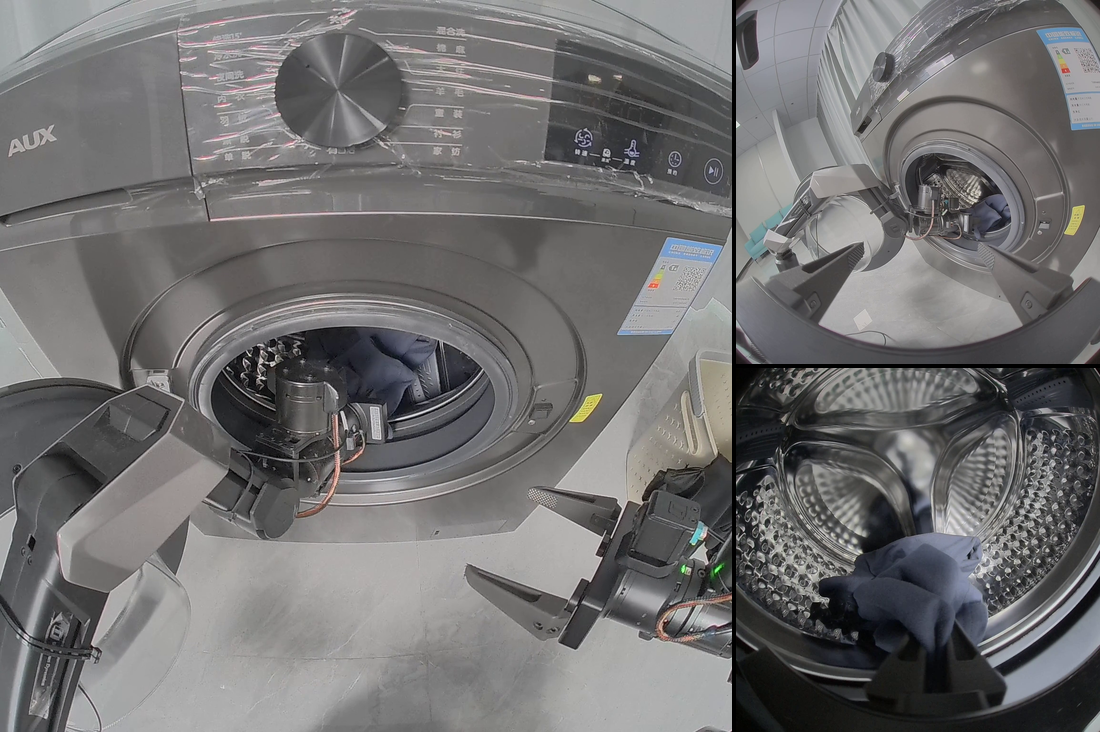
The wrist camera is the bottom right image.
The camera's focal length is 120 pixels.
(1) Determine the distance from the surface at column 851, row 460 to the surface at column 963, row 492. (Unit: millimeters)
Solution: Roughly 193 millimeters in a straight line.
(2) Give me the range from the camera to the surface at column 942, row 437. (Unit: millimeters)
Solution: Estimated at 142 millimeters.
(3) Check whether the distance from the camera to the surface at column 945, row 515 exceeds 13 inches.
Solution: No.
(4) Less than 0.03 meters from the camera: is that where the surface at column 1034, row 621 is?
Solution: No.
